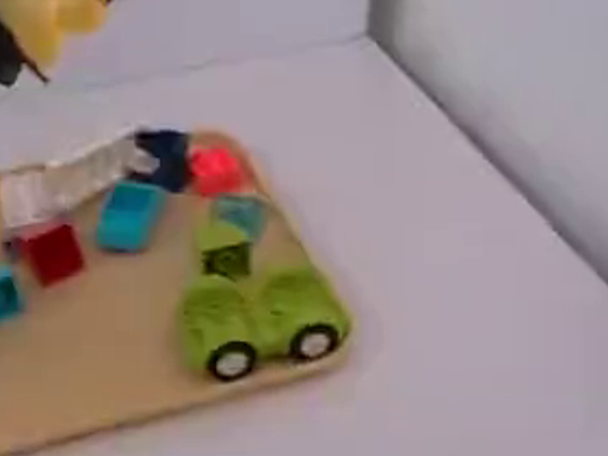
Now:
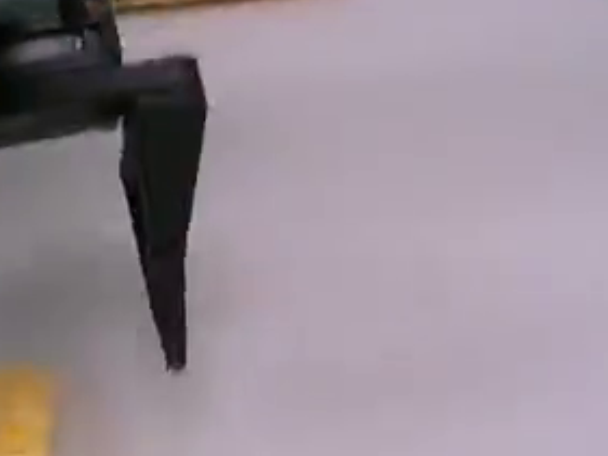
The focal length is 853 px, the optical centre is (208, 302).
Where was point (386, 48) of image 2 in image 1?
[382, 455]
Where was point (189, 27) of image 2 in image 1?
[183, 443]
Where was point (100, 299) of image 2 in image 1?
out of view
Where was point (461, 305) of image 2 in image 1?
out of view
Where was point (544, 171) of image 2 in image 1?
out of view
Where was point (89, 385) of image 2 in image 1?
out of view
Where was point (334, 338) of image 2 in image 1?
out of view
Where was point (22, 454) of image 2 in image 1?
out of view
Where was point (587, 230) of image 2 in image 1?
out of view
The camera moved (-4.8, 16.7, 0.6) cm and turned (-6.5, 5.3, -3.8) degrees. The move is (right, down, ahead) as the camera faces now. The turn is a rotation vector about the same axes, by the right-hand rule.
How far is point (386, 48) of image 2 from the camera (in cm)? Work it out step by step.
Same point in image 1: (382, 455)
Lens distortion: small
Corrected for the turn = (382, 455) rotated by (6.5, -5.3, 3.8) degrees = (292, 364)
Shift in y = 364 − 48 = 316 px
Pixels from centre = 364 − 302 = 62 px
Depth = (focal length × move down − pixels from centre × move ahead) ÷ shift = (853 × 16.7 − 62 × 0.6) ÷ 316 = (14245.1 − 37.2) ÷ 316 = 14207.9 ÷ 316 = 45.0 cm
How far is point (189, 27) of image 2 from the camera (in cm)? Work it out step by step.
Same point in image 1: (183, 443)
Lens distortion: small
Corrected for the turn = (183, 443) rotated by (6.5, -5.3, 3.8) degrees = (98, 341)
Shift in y = 341 − 27 = 314 px
Pixels from centre = 341 − 302 = 39 px
Depth = (focal length × move down − pixels from centre × move ahead) ÷ shift = (853 × 16.7 − 39 × 0.6) ÷ 314 = (14245.1 − 23.4) ÷ 314 = 14221.7 ÷ 314 = 45.3 cm
